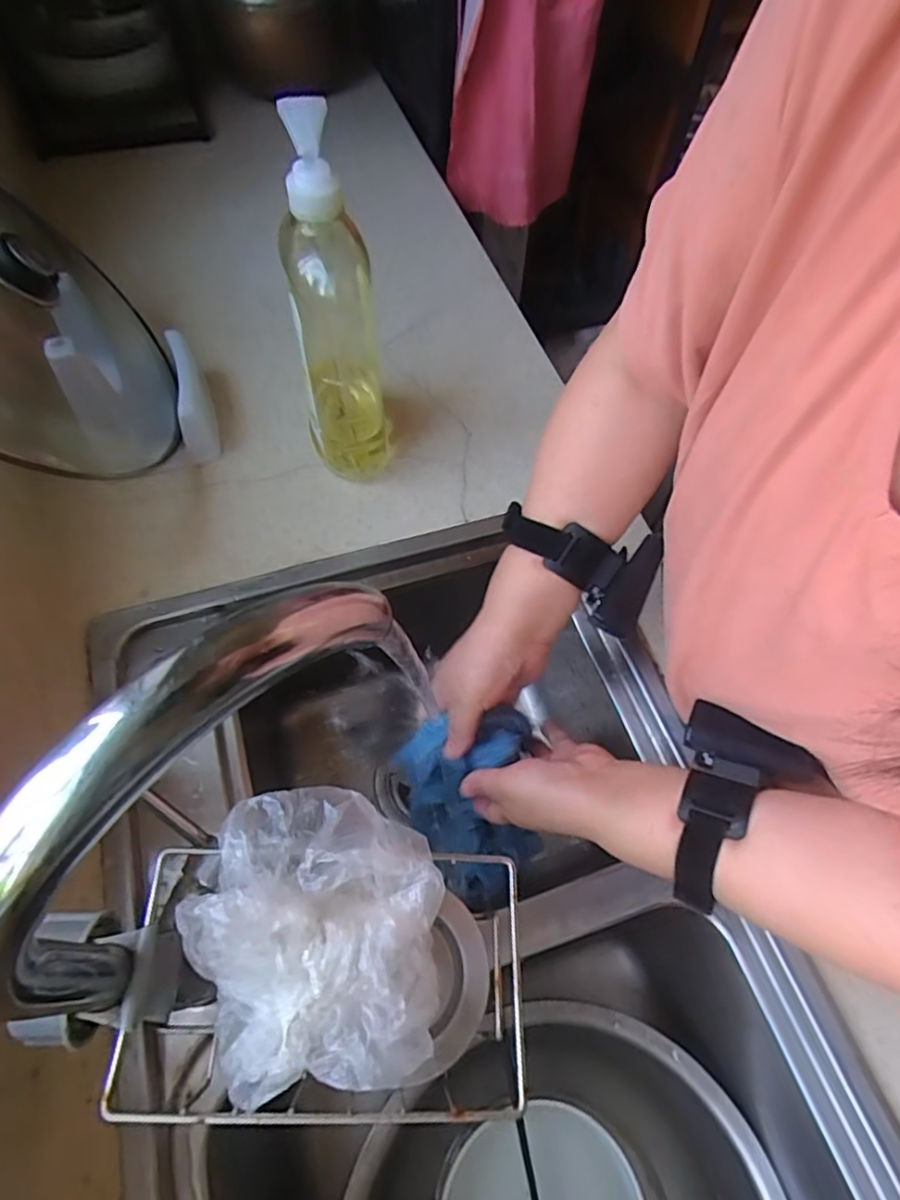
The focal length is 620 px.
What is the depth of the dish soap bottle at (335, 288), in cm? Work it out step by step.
Edges: (298, 95), (363, 481)
True size ≈ 31.2 cm
Apparent size = √((363 − 298)² + (481 − 95)²) = 391 px
Distance = focal length × true size ÷ apparent size = 620 × 31.2 ÷ 391 = 49.5 cm
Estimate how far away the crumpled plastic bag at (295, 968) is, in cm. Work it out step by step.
Edges: (258, 795), (258, 1109)
True size ≈ 13.5 cm
Apparent size = 1109 − 795 = 314 px
Distance = focal length × true size ÷ apparent size = 620 × 13.5 ÷ 314 = 26.7 cm
